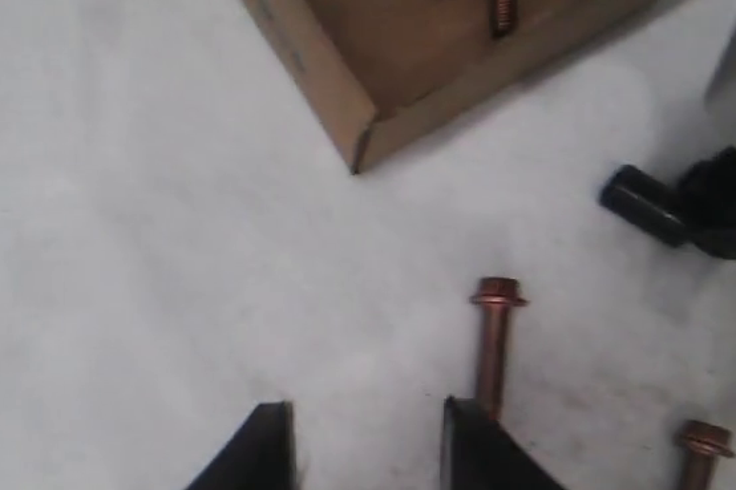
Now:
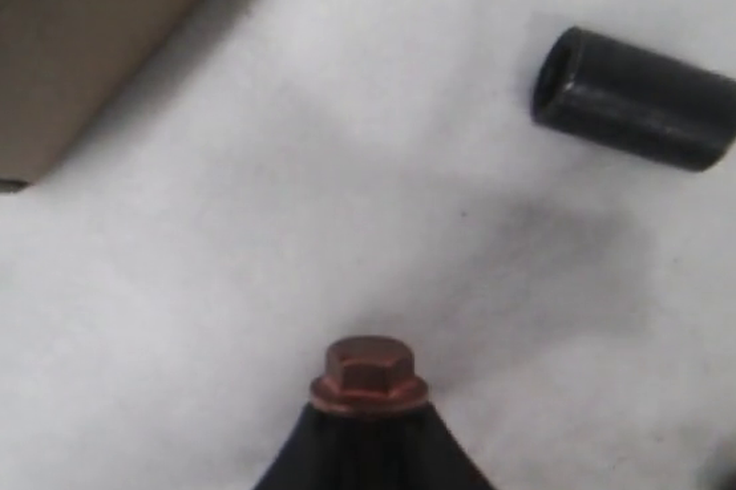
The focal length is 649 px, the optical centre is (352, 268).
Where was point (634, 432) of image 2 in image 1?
[625, 377]
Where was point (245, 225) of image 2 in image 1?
[430, 204]
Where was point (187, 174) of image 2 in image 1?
[408, 172]
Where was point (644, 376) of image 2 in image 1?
[635, 344]
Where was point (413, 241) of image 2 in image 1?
[517, 234]
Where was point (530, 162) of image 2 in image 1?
[586, 209]
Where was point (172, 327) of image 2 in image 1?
[381, 247]
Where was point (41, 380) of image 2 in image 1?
[308, 257]
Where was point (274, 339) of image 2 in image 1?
[432, 268]
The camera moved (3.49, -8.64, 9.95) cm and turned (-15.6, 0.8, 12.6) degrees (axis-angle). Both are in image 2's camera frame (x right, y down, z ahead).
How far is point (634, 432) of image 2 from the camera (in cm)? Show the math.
In image 1: (625, 377)
Lens distortion: small
Without the rotation = (625, 377) rotated by (15.6, -0.8, -12.6) degrees = (613, 139)
Shift in y = 139 - 432 = -293 px
Pixels from centre = 139 - 268 = -129 px
Depth = (focal length * move down - pixels from centre * move ahead) / shift = (649 * (-8.64) - (-129) * 9.95) / (-293) = (-5607.36 - (-1283.55)) / (-293) = -4323.81 / (-293) = 14.8 cm
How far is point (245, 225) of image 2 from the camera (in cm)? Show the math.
In image 1: (430, 204)
Lens distortion: small
Without the rotation = (430, 204) rotated by (15.6, -0.8, -12.6) degrees = (389, 1)
Shift in y = 1 - 225 = -224 px
Pixels from centre = 1 - 268 = -267 px
Depth = (focal length * move down - pixels from centre * move ahead) / shift = (649 * (-8.64) - (-267) * 9.95) / (-224) = (-5607.36 - (-2656.65)) / (-224) = -2950.71 / (-224) = 13.2 cm
